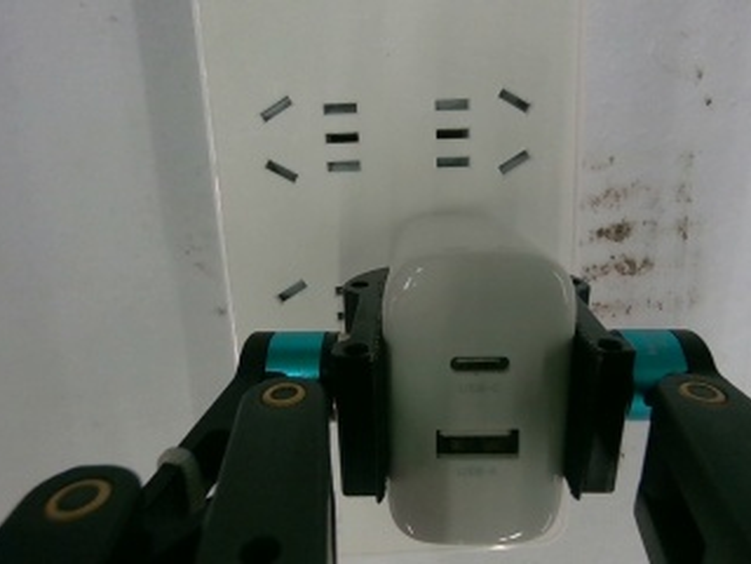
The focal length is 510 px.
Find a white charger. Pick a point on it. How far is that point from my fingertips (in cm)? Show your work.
Where the fingertips would meet: at (448, 311), depth ~ 11.2 cm
White charger: at (479, 297), depth ~ 7.9 cm
Forward = object depth - fingertip depth = 7.9 - 11.2 = -3.3 cm
Right of the fingertips ~ 0.2 cm
Down from the fingertips ~ -0.4 cm
Straight-line distance = sqrt(forward**2 + right**2 + down**2) = sqrt((-3.3)**2 + 0.2**2 + (-0.4)**2) = 3.3 cm
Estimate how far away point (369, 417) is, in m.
0.078
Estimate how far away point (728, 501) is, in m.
0.051
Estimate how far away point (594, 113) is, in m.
0.144
